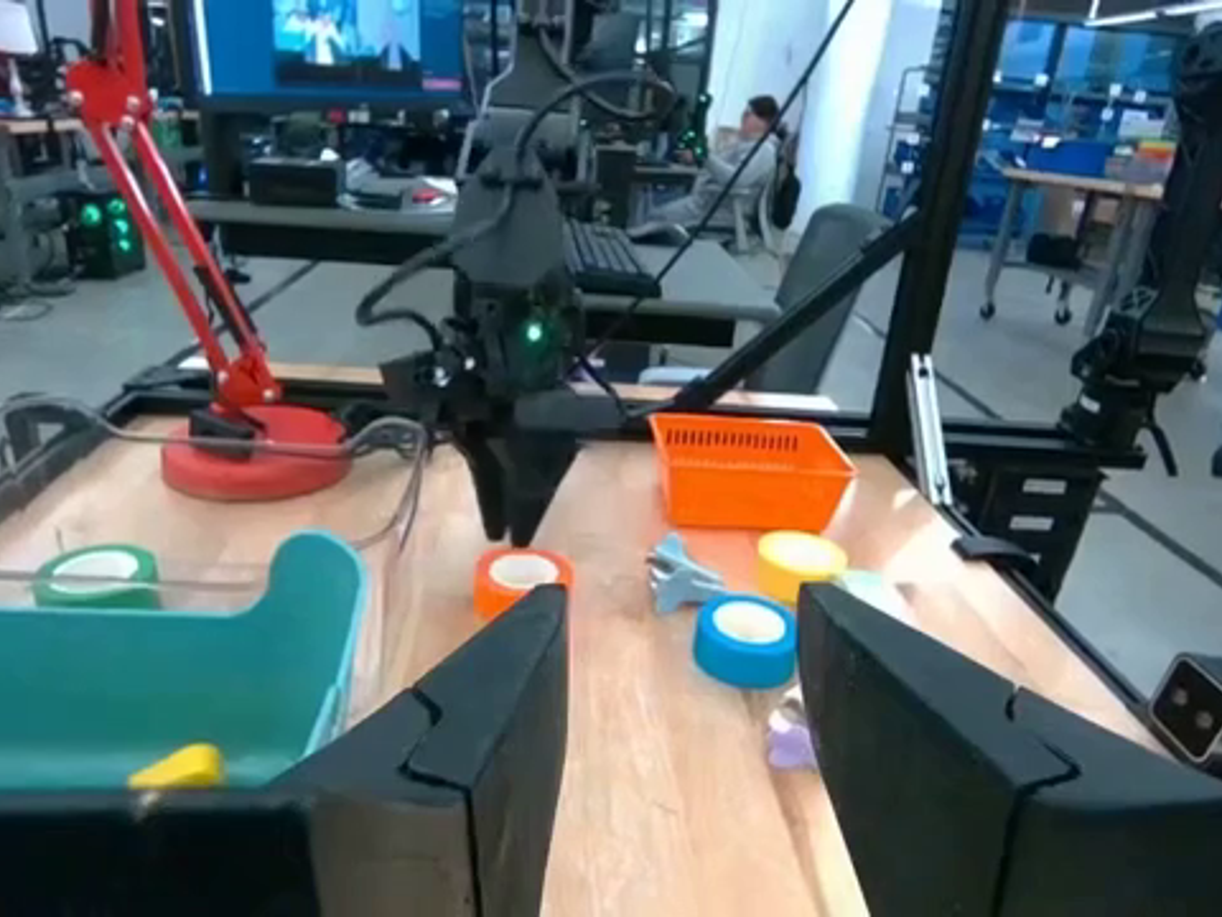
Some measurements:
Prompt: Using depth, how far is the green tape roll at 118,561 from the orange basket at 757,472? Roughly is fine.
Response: About 434 millimeters

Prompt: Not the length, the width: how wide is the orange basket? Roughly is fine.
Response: About 148 millimeters

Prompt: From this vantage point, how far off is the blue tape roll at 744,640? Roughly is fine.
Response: About 471 millimeters

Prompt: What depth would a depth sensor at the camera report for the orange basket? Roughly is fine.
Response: About 634 millimeters

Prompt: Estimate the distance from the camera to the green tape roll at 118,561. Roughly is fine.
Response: About 480 millimeters

